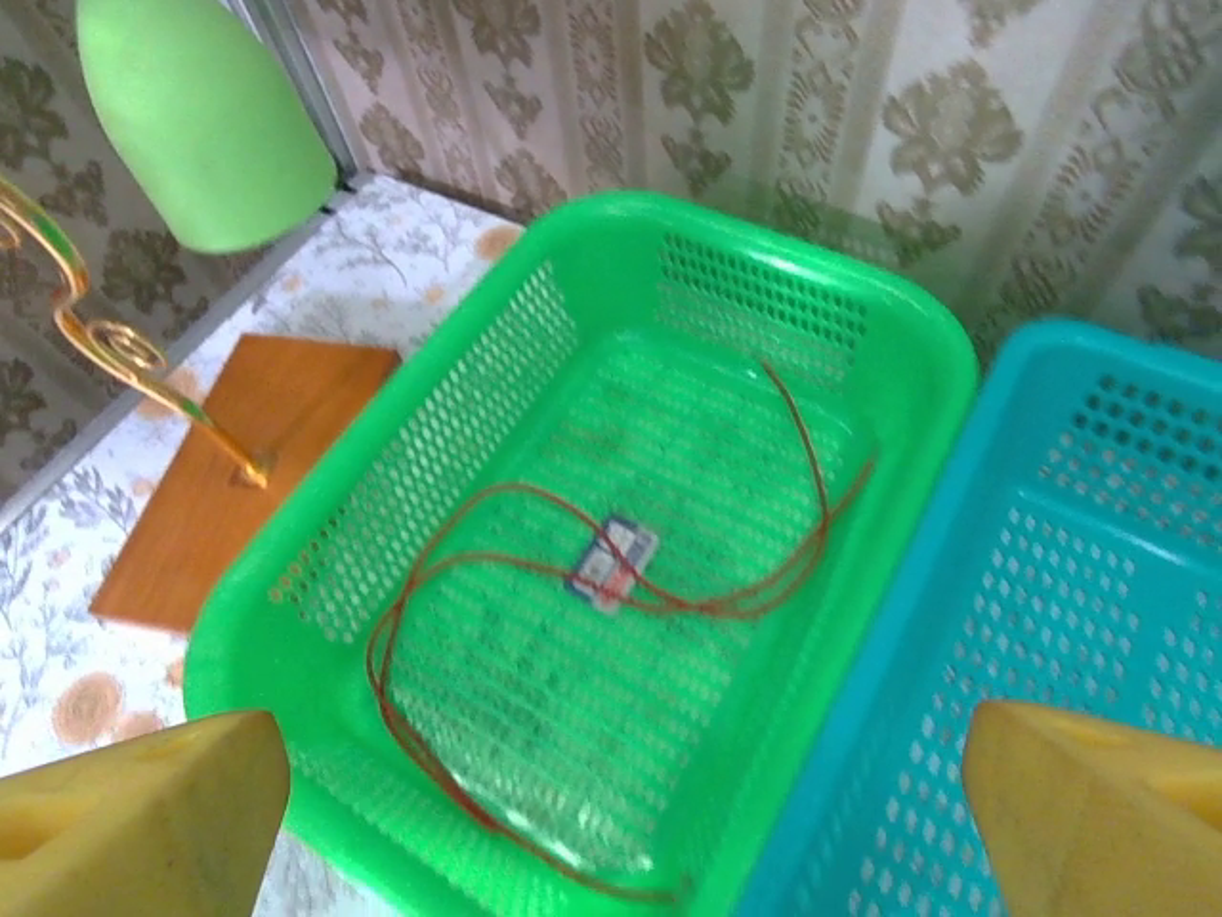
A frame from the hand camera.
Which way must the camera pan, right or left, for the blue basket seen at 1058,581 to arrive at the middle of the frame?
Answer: Right.
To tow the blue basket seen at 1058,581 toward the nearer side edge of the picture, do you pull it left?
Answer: No.
